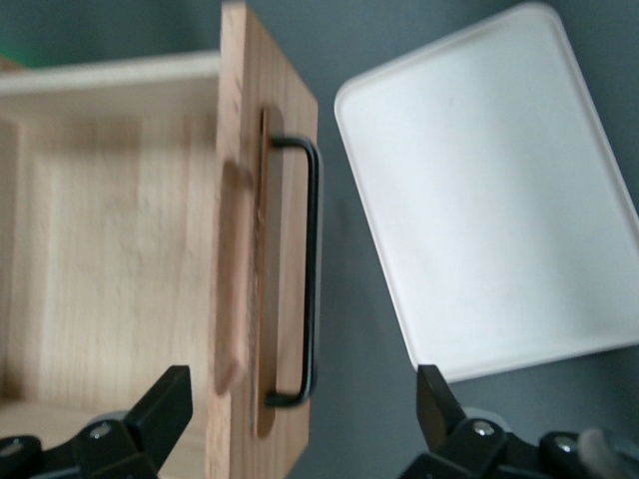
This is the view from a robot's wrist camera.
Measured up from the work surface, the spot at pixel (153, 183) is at 0.207 m.
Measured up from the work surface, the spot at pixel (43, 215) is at 0.208 m.
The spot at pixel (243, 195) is 0.289 m above the work surface.
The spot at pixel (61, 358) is 0.205 m above the work surface.
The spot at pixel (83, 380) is 0.205 m above the work surface.
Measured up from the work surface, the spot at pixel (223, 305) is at 0.296 m.
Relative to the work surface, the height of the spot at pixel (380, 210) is 0.000 m.
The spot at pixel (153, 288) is 0.205 m above the work surface.
